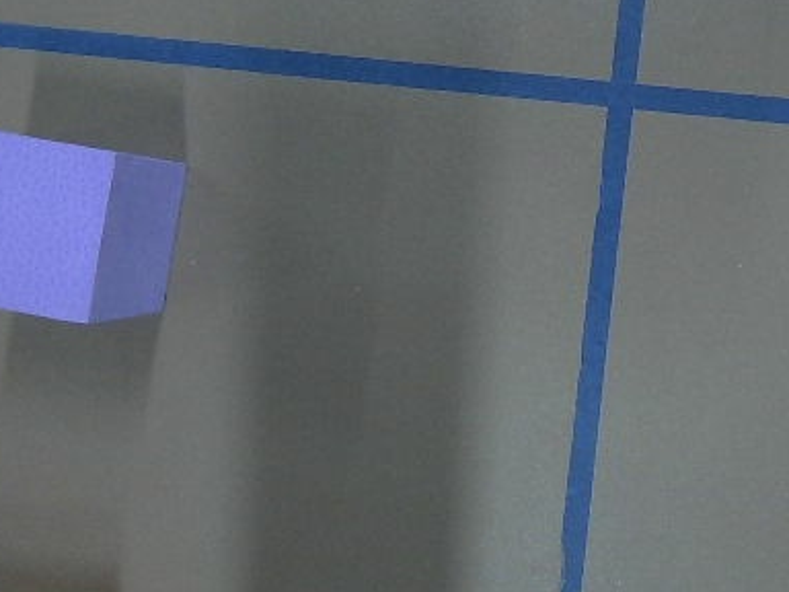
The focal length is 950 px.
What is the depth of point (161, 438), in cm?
38.6
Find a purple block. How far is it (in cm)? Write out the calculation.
Location: (50, 229)
Endpoints: (39, 316), (70, 144)
Span in the image = sqrt((70 - 39)**2 + (316 - 144)**2) = 175 px
True span ~ 6.0 cm
Depth = focal length * true span / span in the image = 950 * 6.0 / 175 = 32.6 cm
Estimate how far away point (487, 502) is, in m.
0.38
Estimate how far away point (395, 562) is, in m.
0.38
